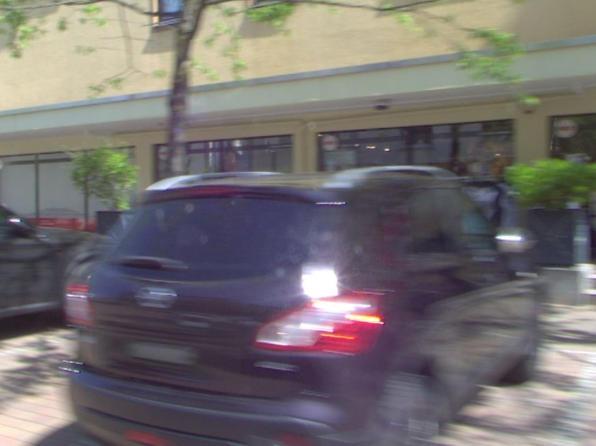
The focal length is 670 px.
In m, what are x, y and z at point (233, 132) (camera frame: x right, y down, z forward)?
(-1.47, -1.97, 15.01)

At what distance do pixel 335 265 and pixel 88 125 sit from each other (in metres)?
12.8

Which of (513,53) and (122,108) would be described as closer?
(513,53)

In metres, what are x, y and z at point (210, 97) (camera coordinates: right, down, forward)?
(-1.69, -2.31, 12.76)

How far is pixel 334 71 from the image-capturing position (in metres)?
11.4

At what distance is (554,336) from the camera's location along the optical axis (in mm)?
6840

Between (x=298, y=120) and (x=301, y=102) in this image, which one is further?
(x=298, y=120)

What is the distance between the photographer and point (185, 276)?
2.87 m

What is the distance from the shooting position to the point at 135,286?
2968mm

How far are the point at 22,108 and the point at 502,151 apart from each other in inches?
576

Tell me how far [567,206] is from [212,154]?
960 centimetres

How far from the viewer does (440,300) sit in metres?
3.25

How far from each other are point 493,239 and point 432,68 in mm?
6324

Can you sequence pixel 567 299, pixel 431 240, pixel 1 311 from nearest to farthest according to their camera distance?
pixel 431 240 < pixel 1 311 < pixel 567 299

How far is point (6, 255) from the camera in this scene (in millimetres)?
6581

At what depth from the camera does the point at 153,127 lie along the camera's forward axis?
15748 mm

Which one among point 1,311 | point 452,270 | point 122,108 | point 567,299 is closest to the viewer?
point 452,270

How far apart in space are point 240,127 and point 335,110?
275cm

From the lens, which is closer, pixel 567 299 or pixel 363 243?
pixel 363 243

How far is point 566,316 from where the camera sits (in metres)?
7.85

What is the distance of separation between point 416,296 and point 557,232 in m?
6.16

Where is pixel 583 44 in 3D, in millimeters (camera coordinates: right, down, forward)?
(3945, -2378, 9555)

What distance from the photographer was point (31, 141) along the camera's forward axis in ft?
60.3
